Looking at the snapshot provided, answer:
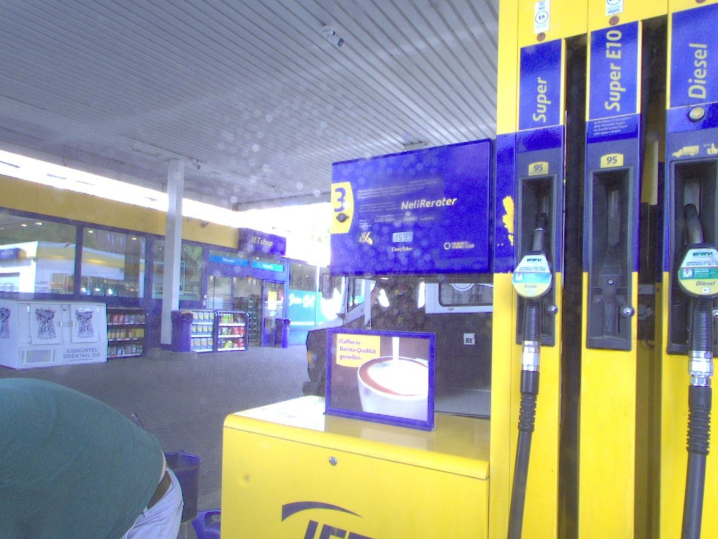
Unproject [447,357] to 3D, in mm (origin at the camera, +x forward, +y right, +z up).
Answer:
(5486, 917, -891)

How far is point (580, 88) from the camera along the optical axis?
1.21 meters

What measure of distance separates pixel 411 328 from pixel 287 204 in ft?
37.4

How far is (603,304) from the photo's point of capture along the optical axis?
1.21m

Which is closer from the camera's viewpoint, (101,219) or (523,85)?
(523,85)

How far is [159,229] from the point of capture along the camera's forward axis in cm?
1272

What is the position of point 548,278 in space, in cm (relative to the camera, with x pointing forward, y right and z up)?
(121, 43, -2)

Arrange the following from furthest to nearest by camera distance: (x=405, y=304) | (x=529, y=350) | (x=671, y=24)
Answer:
(x=405, y=304)
(x=529, y=350)
(x=671, y=24)

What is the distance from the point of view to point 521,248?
1310 mm

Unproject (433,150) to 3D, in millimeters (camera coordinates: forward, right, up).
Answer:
(1345, 185, 288)

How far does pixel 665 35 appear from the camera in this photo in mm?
1102

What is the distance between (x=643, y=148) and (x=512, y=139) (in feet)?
0.90

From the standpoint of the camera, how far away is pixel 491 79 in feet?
4.01

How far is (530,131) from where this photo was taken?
47.1 inches

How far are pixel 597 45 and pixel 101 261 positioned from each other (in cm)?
1750

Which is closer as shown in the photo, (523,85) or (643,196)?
(523,85)

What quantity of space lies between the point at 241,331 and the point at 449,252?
14094 mm

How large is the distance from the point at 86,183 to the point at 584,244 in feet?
185

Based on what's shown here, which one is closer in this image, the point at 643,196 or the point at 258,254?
the point at 643,196

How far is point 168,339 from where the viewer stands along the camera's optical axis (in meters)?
12.0

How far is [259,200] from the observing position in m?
16.9

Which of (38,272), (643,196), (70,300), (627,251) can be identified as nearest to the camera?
(627,251)

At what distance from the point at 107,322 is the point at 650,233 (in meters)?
11.1
